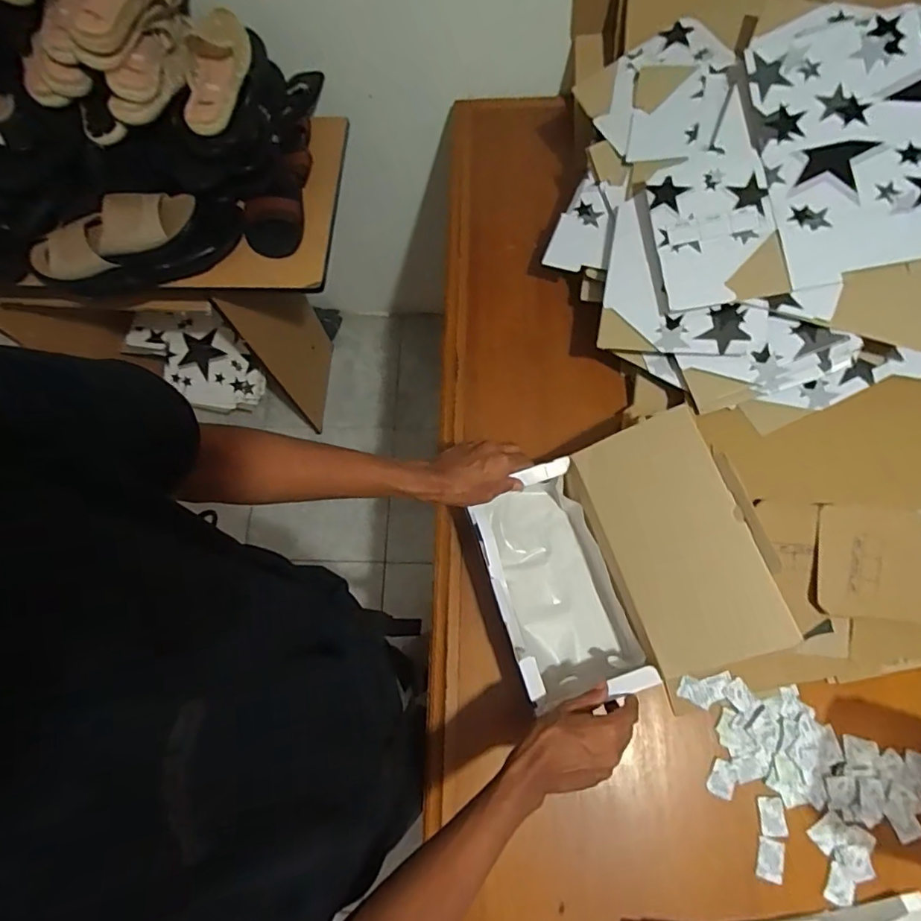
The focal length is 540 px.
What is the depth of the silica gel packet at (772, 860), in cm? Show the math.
Edge pixels: (773, 839), (768, 883)
Actual span ≈ 5.2 cm
Span in pixels = √((773 - 768)² + (883 - 839)²) = 44 px
Depth = focal length · actual span / span in pixels = 540 · 5.2 / 44 = 63.8 cm
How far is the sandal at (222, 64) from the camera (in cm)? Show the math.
Edge pixels: (220, 8), (216, 135)
Actual span ≈ 19.4 cm
Span in pixels = √((220 - 216)² + (135 - 8)²) = 127 px
Depth = focal length · actual span / span in pixels = 540 · 19.4 / 127 = 82.5 cm
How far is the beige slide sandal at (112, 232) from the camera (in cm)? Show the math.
Edge pixels: (32, 268), (192, 196)
Actual span ≈ 28.8 cm
Span in pixels = √((192 - 32)² + (268 - 196)²) = 175 px
Depth = focal length · actual span / span in pixels = 540 · 28.8 / 175 = 88.9 cm
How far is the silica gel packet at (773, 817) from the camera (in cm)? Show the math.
Edge pixels: (770, 796), (775, 838)
Actual span ≈ 5.0 cm
Span in pixels = √((775 - 770)² + (838 - 796)²) = 42 px
Depth = focal length · actual span / span in pixels = 540 · 5.0 / 42 = 64.3 cm
